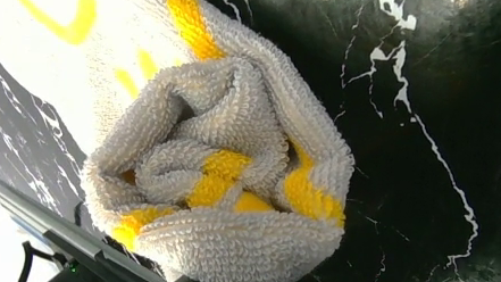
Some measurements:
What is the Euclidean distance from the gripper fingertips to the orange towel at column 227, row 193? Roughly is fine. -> Roughly 0.04 metres.
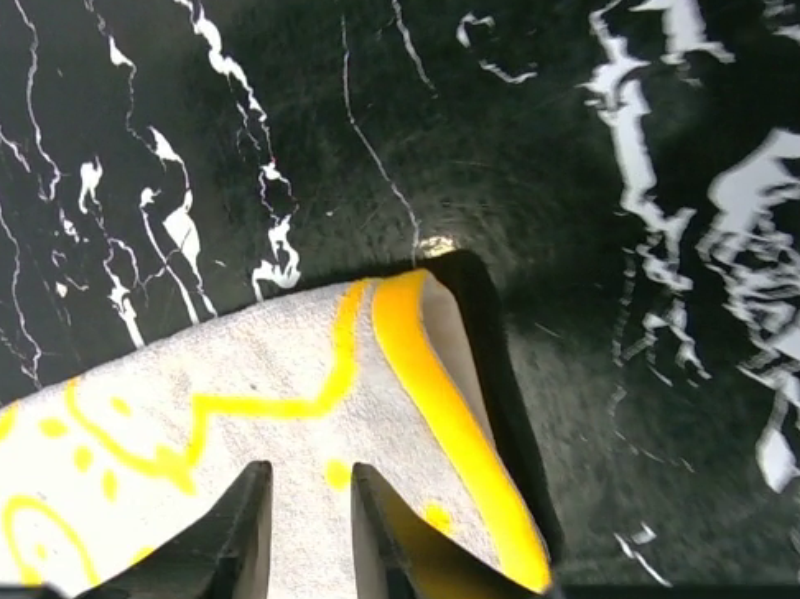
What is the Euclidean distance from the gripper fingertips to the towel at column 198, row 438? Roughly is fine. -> Roughly 0.11 metres.
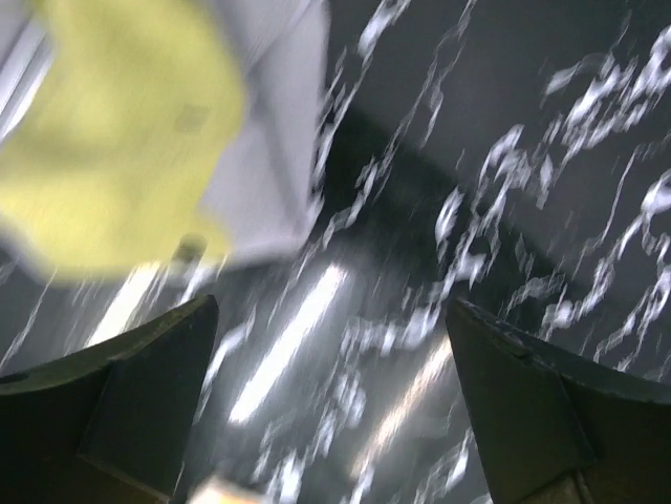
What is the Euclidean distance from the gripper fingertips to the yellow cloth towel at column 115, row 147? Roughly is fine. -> Roughly 0.13 metres.
